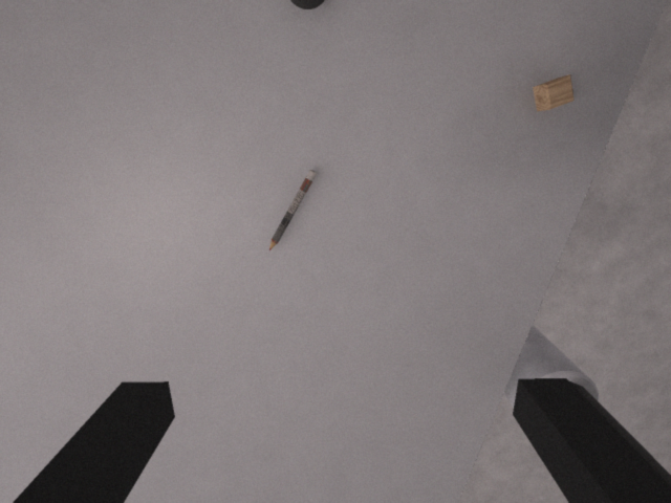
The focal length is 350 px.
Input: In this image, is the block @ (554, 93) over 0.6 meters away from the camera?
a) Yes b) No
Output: b
